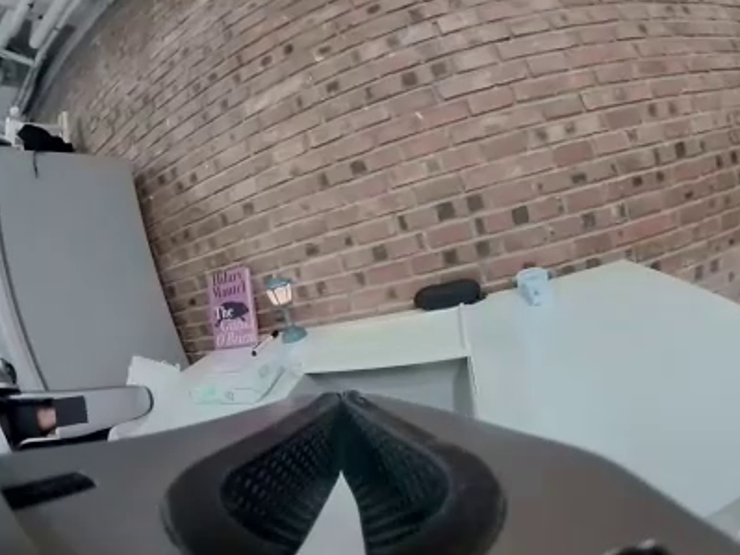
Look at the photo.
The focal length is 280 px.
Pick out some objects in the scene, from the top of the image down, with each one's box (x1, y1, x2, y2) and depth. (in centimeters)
- pink book: [208, 267, 258, 349]; 84.8 cm
- small lantern lamp: [265, 277, 306, 343]; 73.6 cm
- black case: [414, 278, 484, 310]; 62.7 cm

